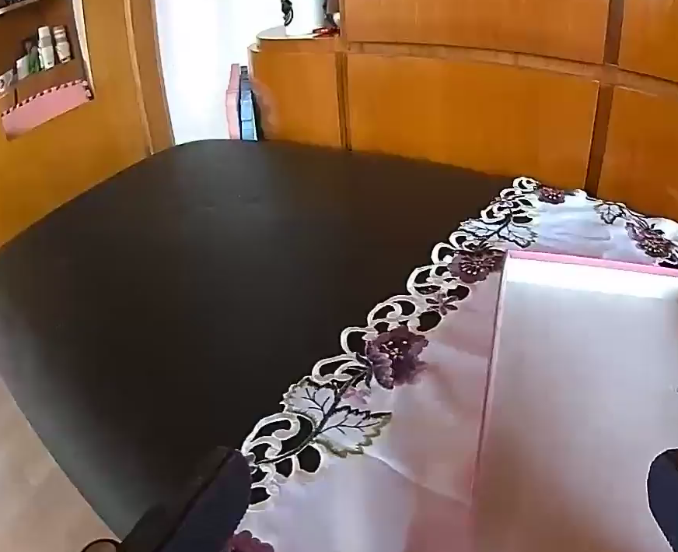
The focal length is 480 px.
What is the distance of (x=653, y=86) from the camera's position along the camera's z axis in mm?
438

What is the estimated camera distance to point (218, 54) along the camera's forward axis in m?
1.51

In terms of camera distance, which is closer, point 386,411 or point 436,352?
point 386,411

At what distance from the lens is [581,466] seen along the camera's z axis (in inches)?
9.22

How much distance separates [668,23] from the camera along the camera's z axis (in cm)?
38.8

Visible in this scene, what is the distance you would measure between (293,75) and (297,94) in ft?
0.12

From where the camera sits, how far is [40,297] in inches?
19.70

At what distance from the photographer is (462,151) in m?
0.64

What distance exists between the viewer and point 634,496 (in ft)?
0.68

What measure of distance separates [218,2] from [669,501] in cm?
171.0

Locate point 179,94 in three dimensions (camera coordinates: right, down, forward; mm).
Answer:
(-666, -714, 1748)

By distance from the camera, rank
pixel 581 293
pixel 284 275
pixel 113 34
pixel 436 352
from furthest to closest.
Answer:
1. pixel 113 34
2. pixel 284 275
3. pixel 581 293
4. pixel 436 352

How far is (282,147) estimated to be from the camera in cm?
78.3

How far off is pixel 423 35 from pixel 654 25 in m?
0.30

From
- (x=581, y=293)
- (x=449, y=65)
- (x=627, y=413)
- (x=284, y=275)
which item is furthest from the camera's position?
(x=449, y=65)

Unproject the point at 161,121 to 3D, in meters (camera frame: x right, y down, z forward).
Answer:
(-0.761, -0.635, 1.825)

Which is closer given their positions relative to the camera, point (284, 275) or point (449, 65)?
point (284, 275)

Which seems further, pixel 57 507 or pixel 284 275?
pixel 57 507

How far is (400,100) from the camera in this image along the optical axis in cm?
66.1

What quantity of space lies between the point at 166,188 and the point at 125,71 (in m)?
1.29

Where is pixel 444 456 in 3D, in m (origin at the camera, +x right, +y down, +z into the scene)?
(0.059, 0.106, 0.261)

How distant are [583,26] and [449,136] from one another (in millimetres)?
245

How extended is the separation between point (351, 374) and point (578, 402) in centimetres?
15.7
